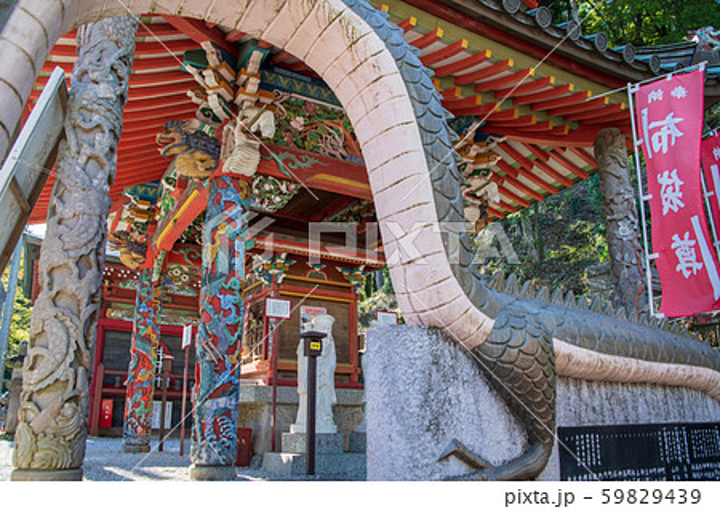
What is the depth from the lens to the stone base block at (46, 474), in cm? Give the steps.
Opposite edges: (10, 474), (83, 474)
Real span parallel to the image plane ≈ 32.3 cm
Span in pixels = 83 - 10 = 73 px
Focal length ≈ 530 px
Depth = focal length × real span / span in pixels = 530 × 32.3 / 73 = 234.5 cm
